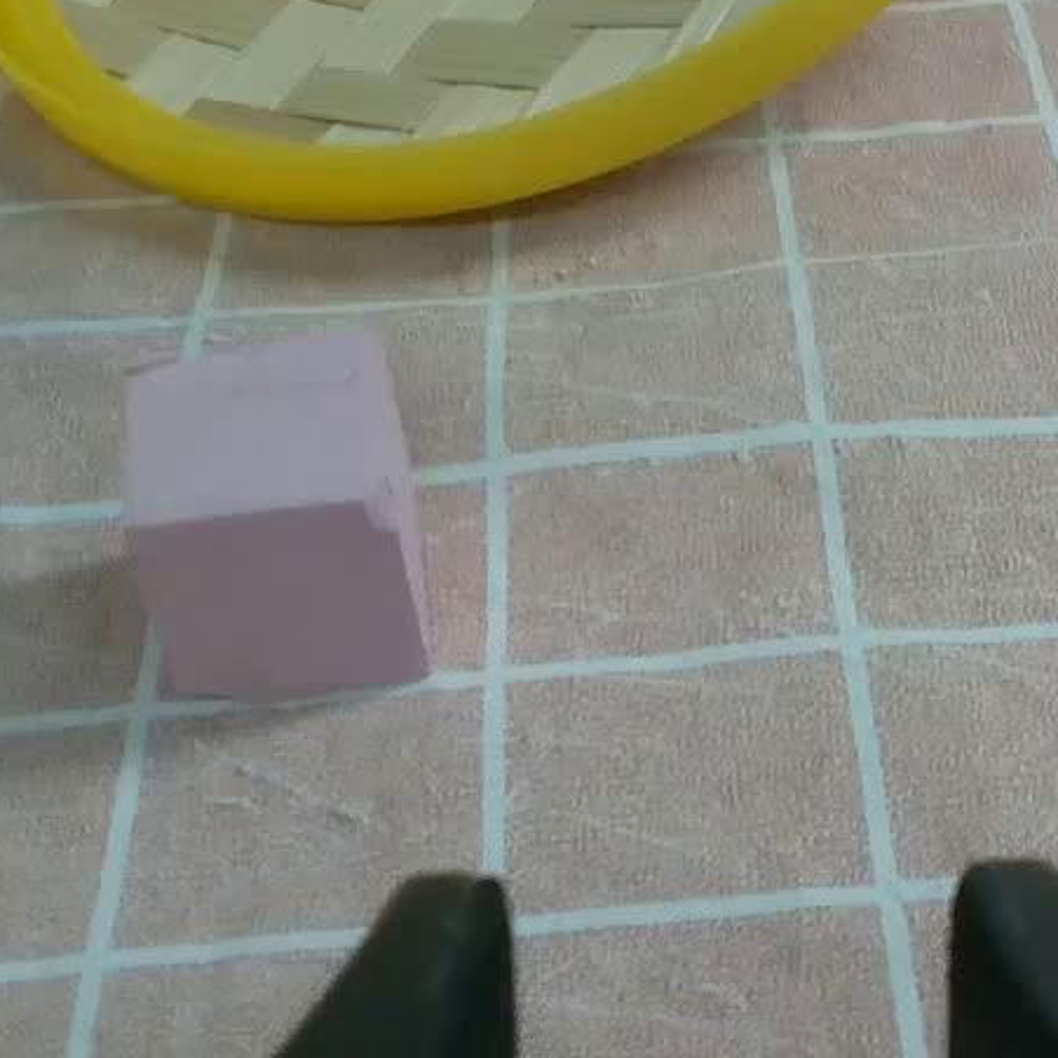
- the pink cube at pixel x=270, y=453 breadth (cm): 3.5
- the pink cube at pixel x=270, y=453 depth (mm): 269
